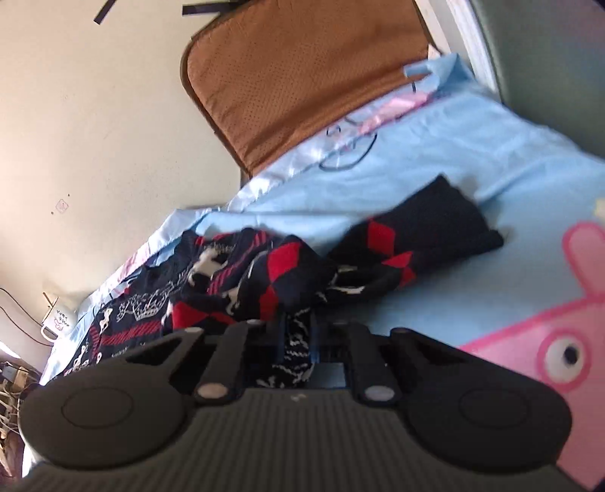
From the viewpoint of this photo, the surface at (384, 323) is 15.6 cm away.
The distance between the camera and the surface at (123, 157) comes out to 39.8 cm.
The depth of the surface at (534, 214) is 13.2 cm.
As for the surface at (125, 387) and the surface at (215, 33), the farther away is the surface at (215, 33).
